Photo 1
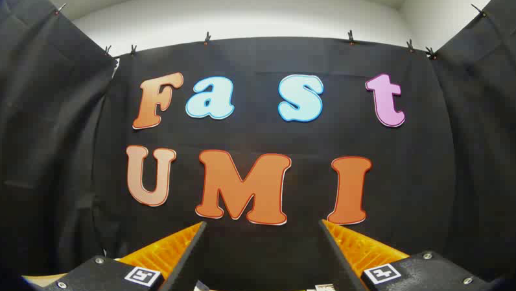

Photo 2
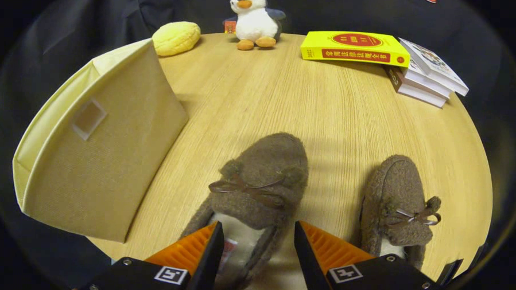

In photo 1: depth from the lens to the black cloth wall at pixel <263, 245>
730 mm
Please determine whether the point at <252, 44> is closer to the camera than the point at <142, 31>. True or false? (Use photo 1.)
true
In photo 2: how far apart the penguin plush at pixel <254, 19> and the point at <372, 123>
409 mm
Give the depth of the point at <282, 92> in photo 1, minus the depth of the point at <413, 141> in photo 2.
632 mm
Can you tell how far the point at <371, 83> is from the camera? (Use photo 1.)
824 mm
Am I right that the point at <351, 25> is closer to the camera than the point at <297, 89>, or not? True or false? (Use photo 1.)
false
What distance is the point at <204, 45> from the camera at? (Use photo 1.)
1060 mm
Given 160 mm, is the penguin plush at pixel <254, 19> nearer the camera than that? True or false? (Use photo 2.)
false
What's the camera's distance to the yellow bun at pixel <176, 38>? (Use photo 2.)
429 mm
